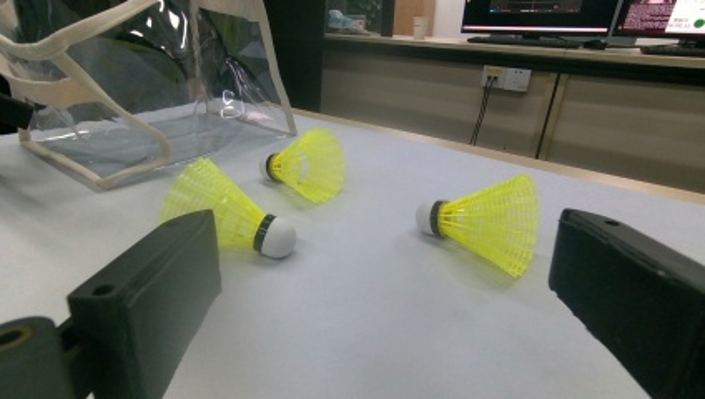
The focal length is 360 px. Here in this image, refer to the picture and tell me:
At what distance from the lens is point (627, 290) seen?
6.9 centimetres

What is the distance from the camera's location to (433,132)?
1571mm

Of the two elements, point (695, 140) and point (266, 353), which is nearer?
point (266, 353)

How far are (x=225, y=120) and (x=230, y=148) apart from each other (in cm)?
3.5

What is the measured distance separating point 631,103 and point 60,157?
146.5 cm

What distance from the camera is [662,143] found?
1.153 metres

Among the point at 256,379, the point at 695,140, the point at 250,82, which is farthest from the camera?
the point at 695,140

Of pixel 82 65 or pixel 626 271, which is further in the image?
pixel 82 65

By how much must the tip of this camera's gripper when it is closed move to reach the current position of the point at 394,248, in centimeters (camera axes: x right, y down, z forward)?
(2.2, 2.9, 14.6)

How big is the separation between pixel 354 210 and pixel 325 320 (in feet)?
0.419

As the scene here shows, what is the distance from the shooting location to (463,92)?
56.74 inches

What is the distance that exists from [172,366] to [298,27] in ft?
4.732

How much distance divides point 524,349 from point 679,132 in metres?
1.358

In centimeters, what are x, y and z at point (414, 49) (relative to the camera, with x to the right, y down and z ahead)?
(25.8, -61.8, 148.8)

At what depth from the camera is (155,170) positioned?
14.50 inches

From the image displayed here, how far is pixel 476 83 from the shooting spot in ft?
4.596

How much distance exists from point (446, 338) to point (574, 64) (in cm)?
134.3

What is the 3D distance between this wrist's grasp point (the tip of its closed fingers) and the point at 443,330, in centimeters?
10.8

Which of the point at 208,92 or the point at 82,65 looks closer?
the point at 82,65

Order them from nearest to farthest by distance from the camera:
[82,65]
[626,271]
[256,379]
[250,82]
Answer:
[626,271], [256,379], [82,65], [250,82]

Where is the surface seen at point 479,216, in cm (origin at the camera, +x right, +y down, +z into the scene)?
(8.2, 1.2, 23.2)

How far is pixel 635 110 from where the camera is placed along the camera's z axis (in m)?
1.160

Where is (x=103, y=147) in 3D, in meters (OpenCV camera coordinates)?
(-0.290, -0.060, 0.420)

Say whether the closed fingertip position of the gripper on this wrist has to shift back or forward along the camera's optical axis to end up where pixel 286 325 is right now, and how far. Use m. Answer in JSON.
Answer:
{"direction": "forward", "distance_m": 0.078}

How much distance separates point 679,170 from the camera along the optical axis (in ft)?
3.787

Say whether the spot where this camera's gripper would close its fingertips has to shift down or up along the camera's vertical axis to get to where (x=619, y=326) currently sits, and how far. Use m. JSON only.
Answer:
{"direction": "down", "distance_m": 0.019}

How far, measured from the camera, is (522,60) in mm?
1284
